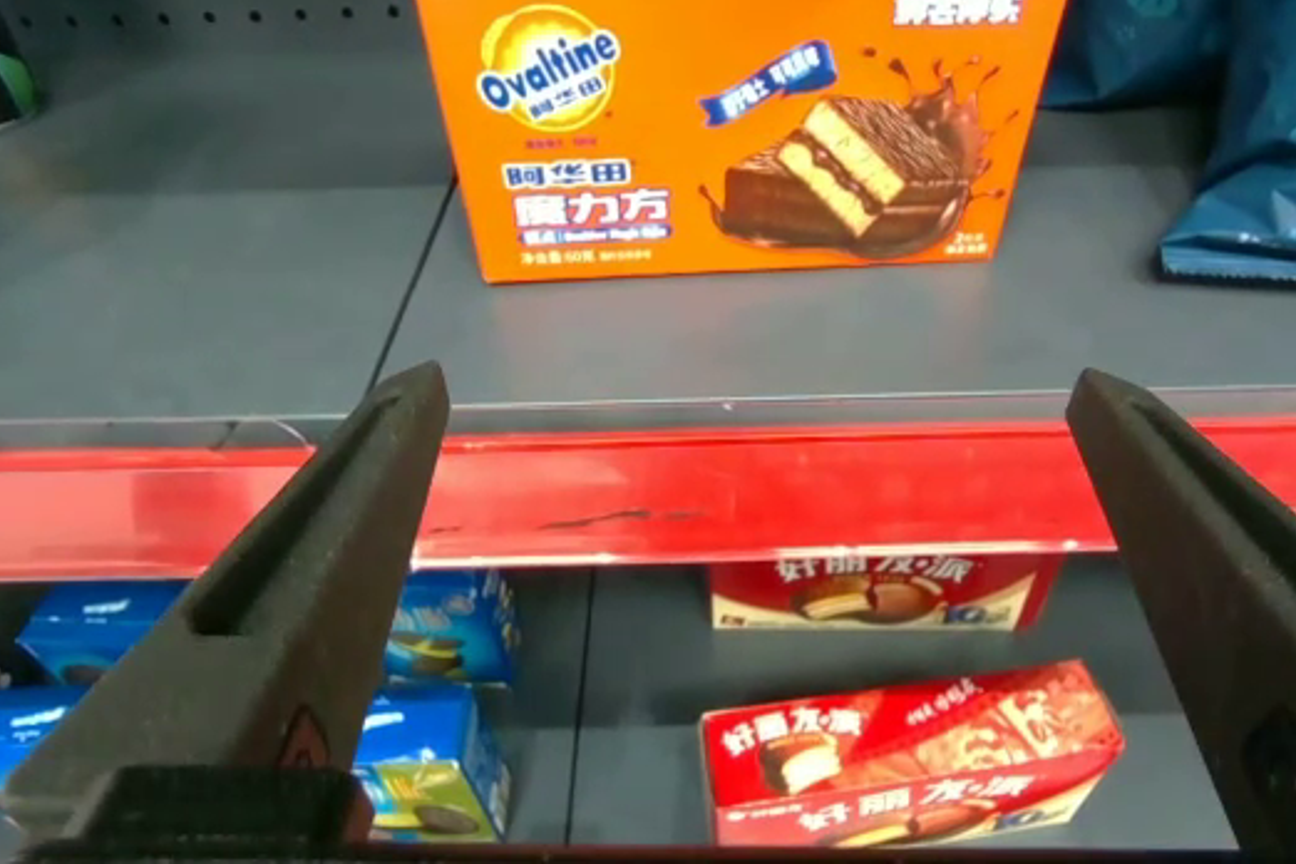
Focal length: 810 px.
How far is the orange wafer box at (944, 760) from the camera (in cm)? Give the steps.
Physical size ≈ 24.7 cm
Edge pixels: (711, 794), (1119, 736)
Apparent size = √((1119 − 711)² + (794 − 736)²) = 412 px
Depth = focal length × physical size ÷ apparent size = 810 × 24.7 ÷ 412 = 48.6 cm
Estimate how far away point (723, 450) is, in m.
0.235
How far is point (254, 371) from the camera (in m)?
0.252
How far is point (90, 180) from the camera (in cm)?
34.6
